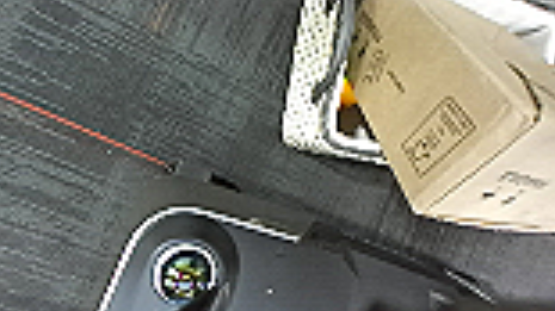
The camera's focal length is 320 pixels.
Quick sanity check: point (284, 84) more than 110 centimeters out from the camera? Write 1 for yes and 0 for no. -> 0
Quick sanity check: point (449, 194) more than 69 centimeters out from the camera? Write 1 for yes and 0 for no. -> 0
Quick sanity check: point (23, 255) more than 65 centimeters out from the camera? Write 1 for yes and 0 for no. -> 0
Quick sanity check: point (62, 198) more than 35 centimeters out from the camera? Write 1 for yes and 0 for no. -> 1
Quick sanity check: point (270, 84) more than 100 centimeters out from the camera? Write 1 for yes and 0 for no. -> 0
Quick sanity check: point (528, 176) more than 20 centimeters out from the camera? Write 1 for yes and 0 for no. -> 1
